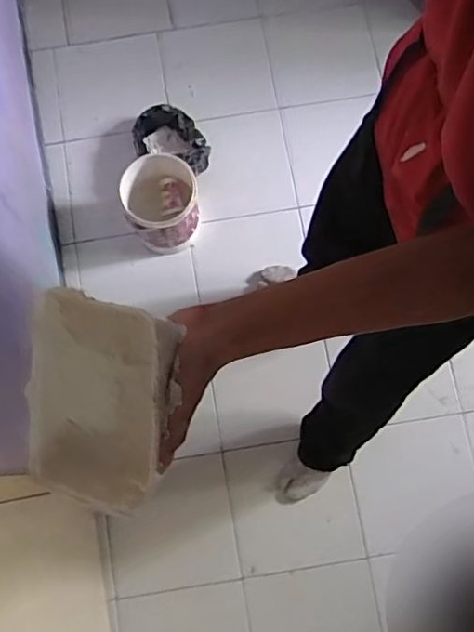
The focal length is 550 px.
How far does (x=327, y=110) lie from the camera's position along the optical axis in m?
1.642

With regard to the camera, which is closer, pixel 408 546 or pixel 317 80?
pixel 408 546

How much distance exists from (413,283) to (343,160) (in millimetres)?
495

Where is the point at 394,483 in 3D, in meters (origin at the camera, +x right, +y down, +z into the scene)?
(0.384, 0.409, 1.322)

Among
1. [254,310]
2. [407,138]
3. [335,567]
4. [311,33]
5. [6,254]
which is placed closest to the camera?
[254,310]

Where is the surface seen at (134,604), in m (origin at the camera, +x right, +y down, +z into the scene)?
(-0.240, 0.673, 1.236)

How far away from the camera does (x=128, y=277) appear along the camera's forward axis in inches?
57.24

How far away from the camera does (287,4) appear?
173.4 cm

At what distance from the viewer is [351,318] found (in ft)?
1.523

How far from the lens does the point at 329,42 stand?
67.14 inches

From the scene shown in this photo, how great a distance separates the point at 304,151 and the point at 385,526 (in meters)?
1.037

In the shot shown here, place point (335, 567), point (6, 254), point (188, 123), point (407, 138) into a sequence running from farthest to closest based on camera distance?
point (188, 123) → point (335, 567) → point (6, 254) → point (407, 138)

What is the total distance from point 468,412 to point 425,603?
0.503m

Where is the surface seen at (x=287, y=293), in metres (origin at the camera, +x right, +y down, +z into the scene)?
(0.043, -0.019, 0.472)

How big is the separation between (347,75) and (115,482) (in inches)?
60.27

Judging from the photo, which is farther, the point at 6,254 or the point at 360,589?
the point at 360,589

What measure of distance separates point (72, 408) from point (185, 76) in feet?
4.526

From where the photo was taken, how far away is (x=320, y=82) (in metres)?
1.661

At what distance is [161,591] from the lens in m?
1.257

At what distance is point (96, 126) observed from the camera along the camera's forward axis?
1.591 metres

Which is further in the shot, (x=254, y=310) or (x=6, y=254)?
(x=6, y=254)

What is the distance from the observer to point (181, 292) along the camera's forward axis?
1.449 meters

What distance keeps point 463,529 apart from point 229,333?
3.896ft
